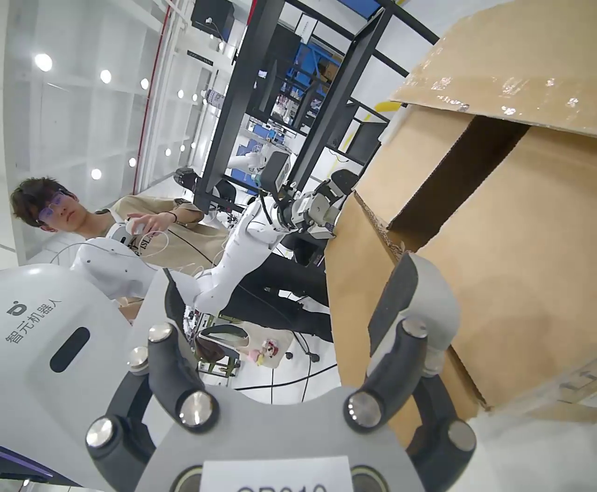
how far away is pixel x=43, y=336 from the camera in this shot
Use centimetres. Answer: 27.5 cm
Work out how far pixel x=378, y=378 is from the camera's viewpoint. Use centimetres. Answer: 6.4 cm
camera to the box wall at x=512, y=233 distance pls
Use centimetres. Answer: 12.2 cm
